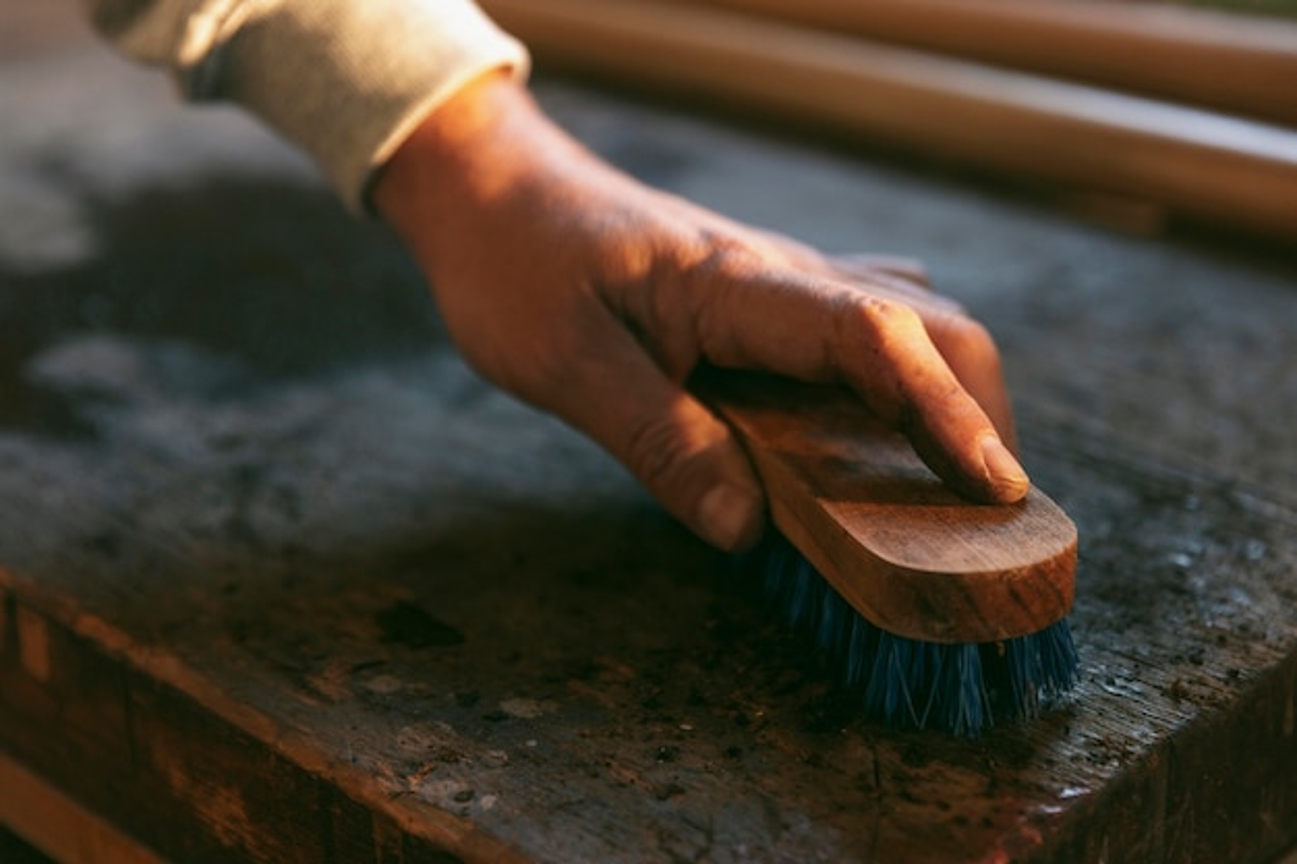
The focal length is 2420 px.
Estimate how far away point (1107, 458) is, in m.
0.73
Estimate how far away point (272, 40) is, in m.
0.74
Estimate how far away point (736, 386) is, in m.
0.66
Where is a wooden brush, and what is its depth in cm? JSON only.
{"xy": [902, 560], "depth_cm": 56.0}
